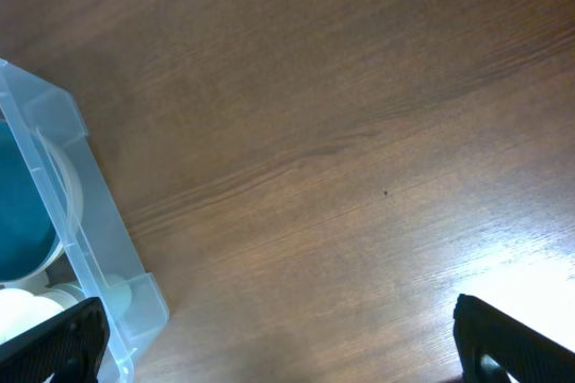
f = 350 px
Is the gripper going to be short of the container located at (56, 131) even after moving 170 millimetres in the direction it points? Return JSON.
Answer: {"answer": true}
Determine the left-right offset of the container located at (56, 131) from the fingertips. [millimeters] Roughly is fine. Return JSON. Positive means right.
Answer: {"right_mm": -265}
